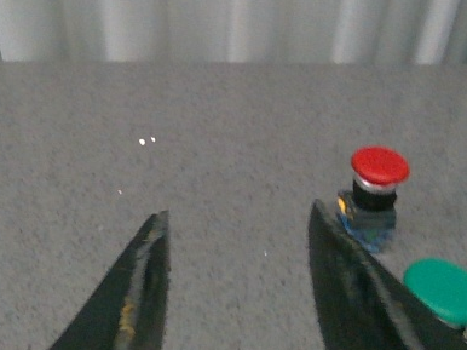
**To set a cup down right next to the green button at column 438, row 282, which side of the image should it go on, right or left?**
right

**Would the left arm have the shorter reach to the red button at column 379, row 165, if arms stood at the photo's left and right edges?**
no

